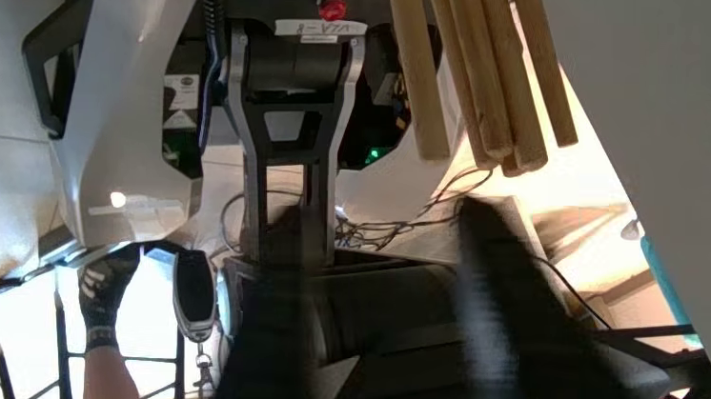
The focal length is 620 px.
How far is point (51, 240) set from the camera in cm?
122.0

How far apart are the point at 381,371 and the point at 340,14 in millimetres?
368

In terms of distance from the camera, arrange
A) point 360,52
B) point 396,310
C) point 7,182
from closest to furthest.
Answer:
point 396,310, point 360,52, point 7,182

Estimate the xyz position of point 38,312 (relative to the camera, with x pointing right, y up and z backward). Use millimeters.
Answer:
(-754, -270, -1432)

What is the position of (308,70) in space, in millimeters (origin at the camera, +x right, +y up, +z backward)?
(-57, 151, -752)

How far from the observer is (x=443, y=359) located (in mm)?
447

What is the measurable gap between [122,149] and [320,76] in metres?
0.253

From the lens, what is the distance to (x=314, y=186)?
0.834 m

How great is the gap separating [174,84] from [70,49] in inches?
4.58

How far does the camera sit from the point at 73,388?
56.15 inches

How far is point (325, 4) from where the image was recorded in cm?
62.4

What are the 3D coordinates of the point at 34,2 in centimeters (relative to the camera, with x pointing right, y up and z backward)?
(-41.3, 25.3, -80.6)

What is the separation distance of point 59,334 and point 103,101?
105.4 cm

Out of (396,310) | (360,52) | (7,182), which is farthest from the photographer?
(7,182)

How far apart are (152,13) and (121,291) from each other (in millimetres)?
959

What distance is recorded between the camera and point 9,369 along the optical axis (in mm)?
1582

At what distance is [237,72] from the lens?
2.413 ft

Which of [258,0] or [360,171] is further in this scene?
[360,171]

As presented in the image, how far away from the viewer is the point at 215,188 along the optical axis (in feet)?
4.156

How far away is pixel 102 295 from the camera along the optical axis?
136.4 cm

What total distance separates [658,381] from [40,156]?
0.967 meters

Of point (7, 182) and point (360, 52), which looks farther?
point (7, 182)
